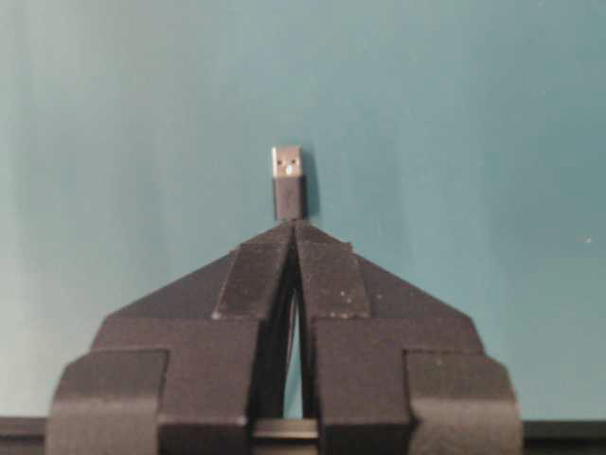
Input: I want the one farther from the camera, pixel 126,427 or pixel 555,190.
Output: pixel 555,190
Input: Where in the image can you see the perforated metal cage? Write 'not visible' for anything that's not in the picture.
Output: not visible
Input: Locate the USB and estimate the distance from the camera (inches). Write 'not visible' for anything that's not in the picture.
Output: 287,176, 9 inches
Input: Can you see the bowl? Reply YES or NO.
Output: NO
